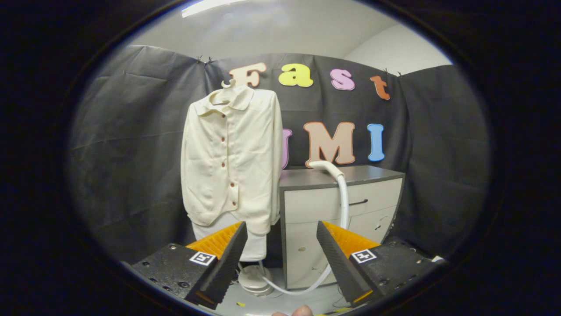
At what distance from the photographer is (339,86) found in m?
0.83

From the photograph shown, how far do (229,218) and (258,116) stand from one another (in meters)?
0.44

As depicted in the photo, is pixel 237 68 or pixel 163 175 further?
pixel 237 68

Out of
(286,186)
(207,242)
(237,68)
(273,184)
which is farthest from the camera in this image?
(237,68)

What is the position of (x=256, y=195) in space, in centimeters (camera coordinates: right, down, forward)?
(-9.8, 12.4, 48.0)

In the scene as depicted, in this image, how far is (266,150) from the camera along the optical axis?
48.4 cm

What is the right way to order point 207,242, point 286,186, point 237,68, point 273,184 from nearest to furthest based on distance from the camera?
point 207,242
point 286,186
point 273,184
point 237,68

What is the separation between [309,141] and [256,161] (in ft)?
1.58

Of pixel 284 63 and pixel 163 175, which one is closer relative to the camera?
pixel 163 175

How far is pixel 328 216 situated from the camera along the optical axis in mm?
472

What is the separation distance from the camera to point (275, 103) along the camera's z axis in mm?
509

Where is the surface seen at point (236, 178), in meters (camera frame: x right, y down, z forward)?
(-0.169, 0.060, 0.481)

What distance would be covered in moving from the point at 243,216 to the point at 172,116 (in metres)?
0.71

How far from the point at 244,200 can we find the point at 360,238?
0.44 m

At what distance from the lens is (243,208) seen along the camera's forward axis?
1.549 feet

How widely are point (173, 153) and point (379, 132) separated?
1.35 meters

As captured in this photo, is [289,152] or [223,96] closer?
[223,96]

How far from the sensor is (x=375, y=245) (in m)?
0.08

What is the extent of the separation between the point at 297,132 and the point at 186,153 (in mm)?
625

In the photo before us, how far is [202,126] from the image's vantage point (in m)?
0.49

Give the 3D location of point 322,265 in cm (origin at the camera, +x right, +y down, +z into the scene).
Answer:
(18.5, 56.8, 51.1)

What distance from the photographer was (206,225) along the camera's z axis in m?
0.47

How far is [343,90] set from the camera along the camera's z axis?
83.7cm
